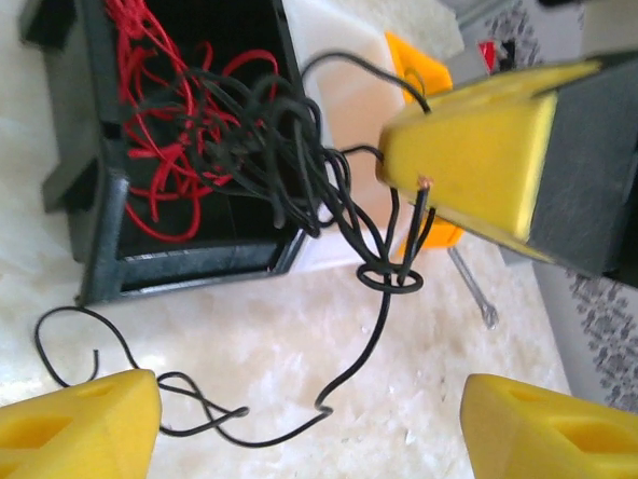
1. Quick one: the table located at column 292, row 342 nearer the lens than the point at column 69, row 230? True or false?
false
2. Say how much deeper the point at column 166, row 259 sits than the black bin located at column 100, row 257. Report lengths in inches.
1.1 in
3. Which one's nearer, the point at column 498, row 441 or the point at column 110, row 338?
the point at column 498, row 441
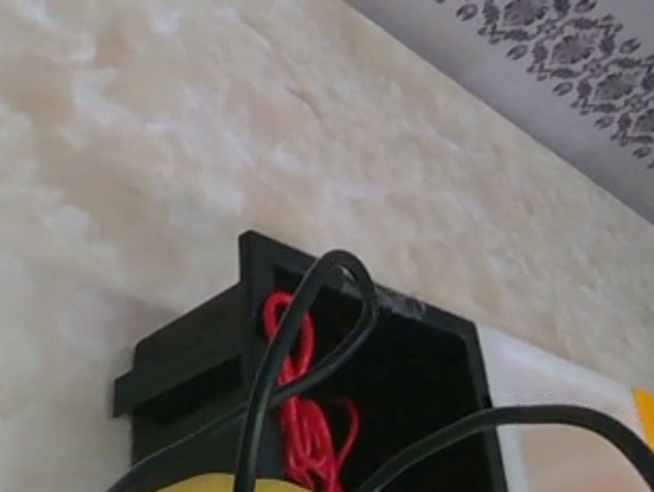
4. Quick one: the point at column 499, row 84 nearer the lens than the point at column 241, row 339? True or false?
false
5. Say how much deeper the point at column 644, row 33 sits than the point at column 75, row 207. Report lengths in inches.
12.0 in
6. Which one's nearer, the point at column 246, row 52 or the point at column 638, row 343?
the point at column 246, row 52
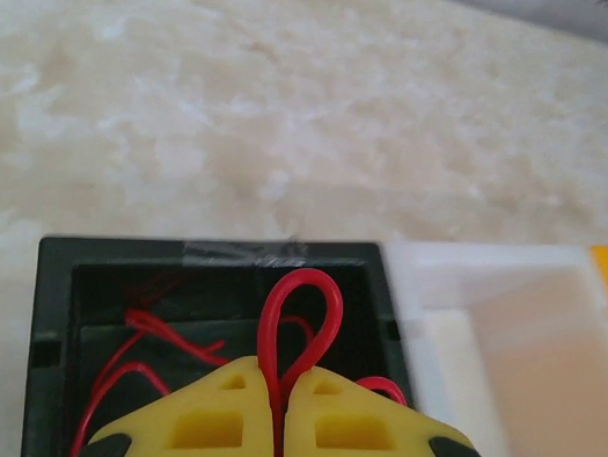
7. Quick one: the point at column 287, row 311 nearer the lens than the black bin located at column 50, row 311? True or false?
false
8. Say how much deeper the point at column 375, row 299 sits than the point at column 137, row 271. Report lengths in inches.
1.0 in
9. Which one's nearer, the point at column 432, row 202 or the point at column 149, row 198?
the point at column 149, row 198
